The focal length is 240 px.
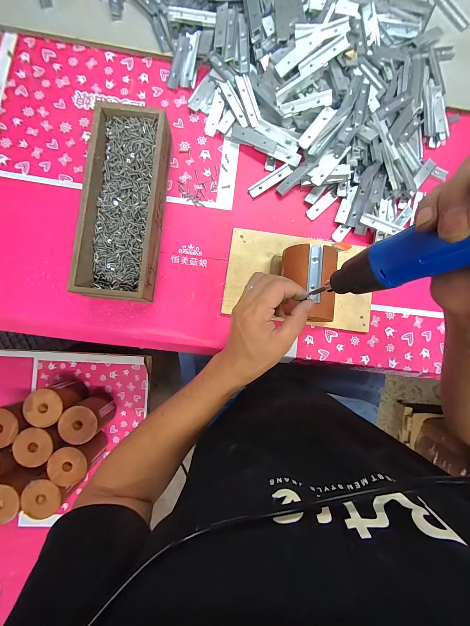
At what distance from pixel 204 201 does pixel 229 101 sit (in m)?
0.18

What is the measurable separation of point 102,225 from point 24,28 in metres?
0.39

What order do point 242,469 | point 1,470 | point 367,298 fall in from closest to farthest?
1. point 242,469
2. point 367,298
3. point 1,470

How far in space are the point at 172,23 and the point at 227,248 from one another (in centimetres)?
39.8

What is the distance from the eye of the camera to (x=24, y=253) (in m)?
0.39

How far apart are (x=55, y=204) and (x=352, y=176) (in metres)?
0.49

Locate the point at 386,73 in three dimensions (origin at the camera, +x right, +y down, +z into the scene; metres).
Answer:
(0.262, -0.415, 0.421)

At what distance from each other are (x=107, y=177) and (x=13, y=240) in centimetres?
18.6

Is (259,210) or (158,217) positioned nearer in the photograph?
(158,217)

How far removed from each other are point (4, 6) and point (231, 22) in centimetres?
38.6

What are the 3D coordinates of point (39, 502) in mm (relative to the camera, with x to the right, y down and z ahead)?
(-416, 403, 517)

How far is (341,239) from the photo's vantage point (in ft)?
1.37

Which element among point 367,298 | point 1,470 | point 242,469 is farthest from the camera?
point 1,470

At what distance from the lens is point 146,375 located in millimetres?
626

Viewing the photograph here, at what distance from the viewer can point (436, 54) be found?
0.45 m

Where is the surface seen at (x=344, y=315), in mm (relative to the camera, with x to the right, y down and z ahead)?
(183, 3, 407)

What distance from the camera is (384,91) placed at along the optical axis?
40.9 cm

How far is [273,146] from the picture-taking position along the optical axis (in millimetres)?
408

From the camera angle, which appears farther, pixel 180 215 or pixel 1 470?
pixel 1 470

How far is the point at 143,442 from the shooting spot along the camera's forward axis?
11.23 inches

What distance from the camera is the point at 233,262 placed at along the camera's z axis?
0.40 metres

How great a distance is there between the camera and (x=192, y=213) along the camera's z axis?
41.2 centimetres

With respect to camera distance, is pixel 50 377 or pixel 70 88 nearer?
pixel 70 88
